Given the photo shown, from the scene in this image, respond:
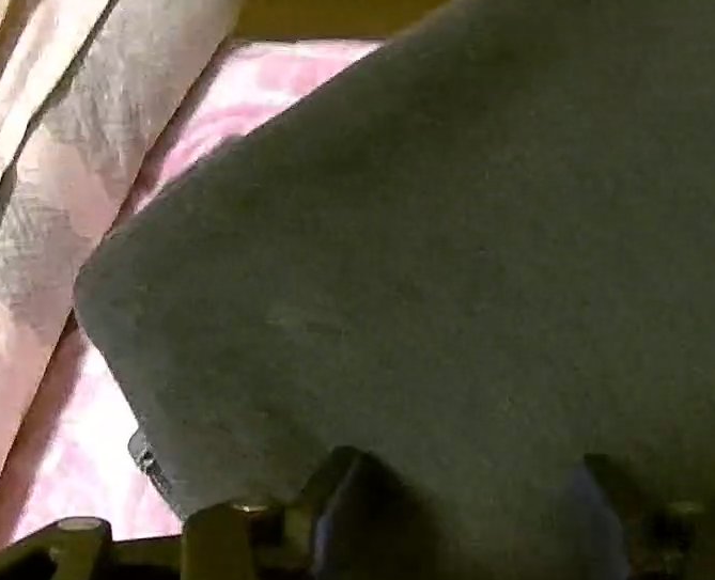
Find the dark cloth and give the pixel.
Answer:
(596, 198)

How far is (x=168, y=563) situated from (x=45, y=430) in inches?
16.40

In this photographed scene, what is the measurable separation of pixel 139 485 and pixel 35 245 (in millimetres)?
150

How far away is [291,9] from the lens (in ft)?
5.512

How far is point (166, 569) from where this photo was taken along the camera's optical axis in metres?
0.095

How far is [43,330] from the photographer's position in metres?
0.453

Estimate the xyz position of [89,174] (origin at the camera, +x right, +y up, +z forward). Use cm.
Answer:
(-16.5, 6.9, 46.5)

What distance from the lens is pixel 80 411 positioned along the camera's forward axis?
47.1cm

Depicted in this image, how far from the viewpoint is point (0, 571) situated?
8.6 centimetres

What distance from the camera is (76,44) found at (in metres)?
0.466

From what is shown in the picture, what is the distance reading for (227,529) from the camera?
0.320ft

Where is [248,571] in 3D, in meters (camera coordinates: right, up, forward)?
(-0.013, -0.032, 0.087)

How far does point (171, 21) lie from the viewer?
20.05 inches
